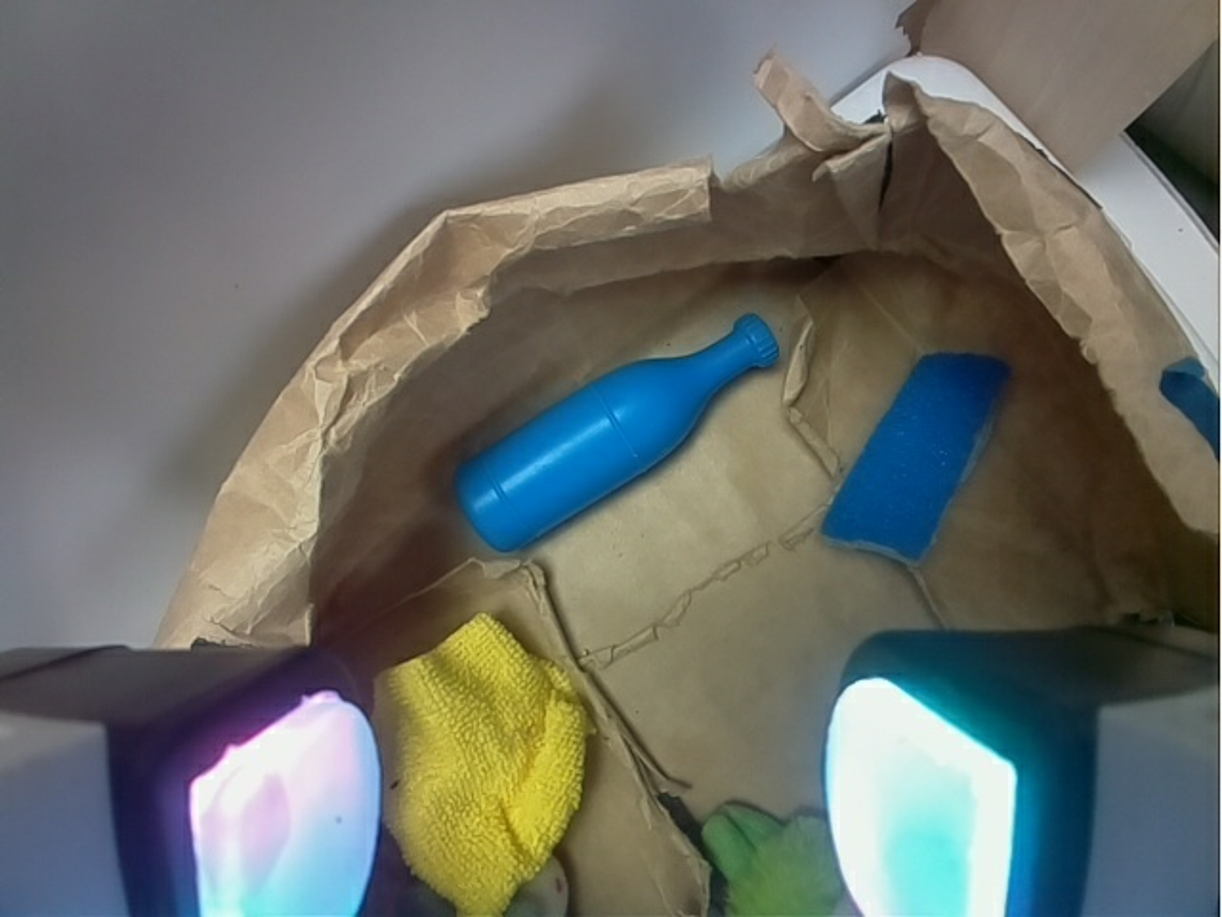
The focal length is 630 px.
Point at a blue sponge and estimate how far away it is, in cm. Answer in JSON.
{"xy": [921, 457], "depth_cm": 17.9}
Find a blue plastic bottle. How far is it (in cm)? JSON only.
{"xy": [594, 440], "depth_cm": 19.4}
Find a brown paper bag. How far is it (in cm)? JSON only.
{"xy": [575, 213], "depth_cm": 13.1}
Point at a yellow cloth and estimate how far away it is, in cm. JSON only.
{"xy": [487, 755], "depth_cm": 17.9}
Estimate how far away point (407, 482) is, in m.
0.21
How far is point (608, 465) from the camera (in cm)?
19.6
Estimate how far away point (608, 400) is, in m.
0.19
